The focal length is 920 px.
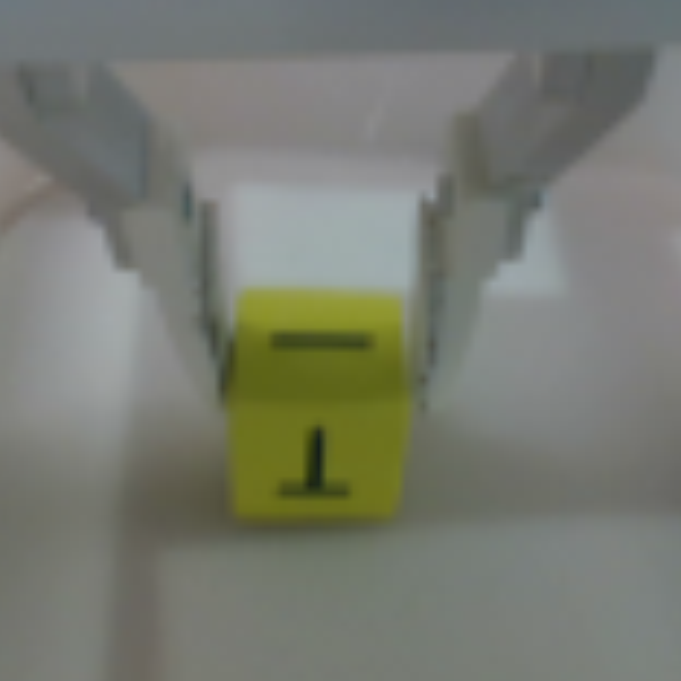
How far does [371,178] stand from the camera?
296 millimetres

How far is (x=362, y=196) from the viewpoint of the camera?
289mm

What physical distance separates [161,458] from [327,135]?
5.38 inches

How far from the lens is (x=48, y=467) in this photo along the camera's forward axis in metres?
0.204

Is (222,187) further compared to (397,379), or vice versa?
(222,187)

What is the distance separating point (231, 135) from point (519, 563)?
0.169m

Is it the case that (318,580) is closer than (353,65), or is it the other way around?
(318,580)

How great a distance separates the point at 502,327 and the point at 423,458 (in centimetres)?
5.4

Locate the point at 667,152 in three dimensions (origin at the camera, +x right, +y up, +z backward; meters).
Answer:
(0.111, 0.064, -0.312)

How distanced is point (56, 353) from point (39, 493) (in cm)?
4.3

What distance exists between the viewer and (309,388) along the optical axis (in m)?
0.171

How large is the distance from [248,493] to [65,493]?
0.042 m

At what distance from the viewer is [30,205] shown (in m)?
0.273

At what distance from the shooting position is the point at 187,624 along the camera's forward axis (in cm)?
17.9

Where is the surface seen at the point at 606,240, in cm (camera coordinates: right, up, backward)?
(8.2, 3.1, -28.5)

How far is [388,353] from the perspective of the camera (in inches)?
7.02

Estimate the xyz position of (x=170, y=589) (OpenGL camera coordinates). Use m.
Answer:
(-0.034, -0.050, -0.185)

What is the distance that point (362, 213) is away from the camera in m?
0.283

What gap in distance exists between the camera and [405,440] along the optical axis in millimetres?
179
